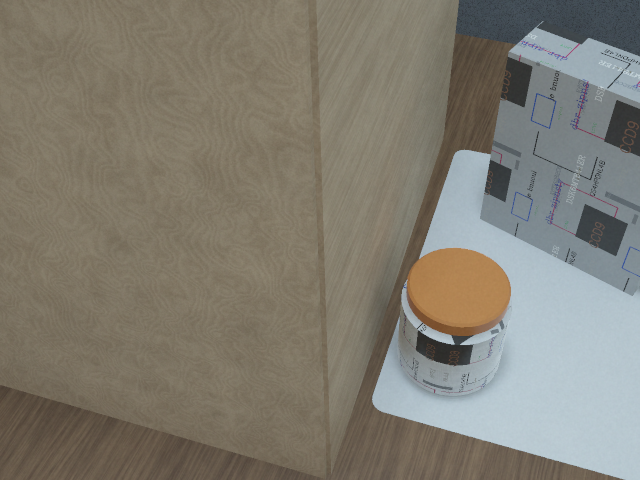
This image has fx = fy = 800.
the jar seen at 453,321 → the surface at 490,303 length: 3.4 centimetres
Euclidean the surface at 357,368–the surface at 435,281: 9.4 centimetres
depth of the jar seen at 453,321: 60.3 centimetres
